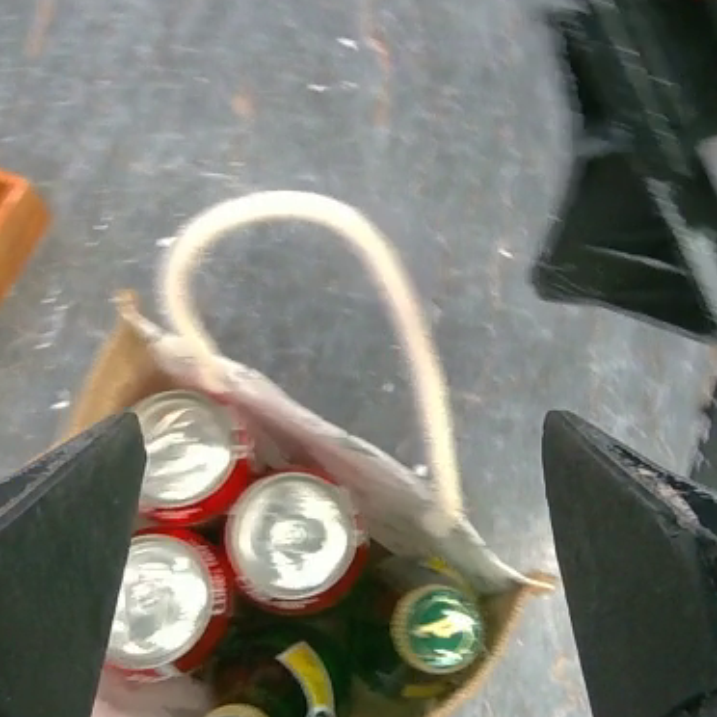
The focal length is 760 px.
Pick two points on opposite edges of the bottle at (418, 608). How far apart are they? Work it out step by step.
Actual size ≈ 5.6 cm
Endpoints: (418, 559), (418, 696)
Size in the image = 696 - 559 = 137 px
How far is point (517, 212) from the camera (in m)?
0.518
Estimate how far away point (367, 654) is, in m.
0.328
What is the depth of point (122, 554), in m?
0.135
